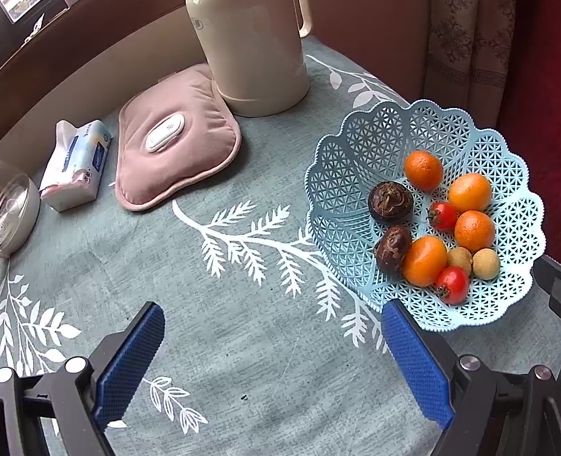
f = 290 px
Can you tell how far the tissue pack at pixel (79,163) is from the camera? 32.6 cm
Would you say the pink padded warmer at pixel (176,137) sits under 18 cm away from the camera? no
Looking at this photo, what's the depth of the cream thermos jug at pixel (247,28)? 25.7 cm
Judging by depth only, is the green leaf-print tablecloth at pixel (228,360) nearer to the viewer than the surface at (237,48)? yes
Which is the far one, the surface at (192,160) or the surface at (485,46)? the surface at (485,46)
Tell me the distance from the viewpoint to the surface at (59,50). 32.8 cm
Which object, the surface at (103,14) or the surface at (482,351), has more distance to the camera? the surface at (103,14)
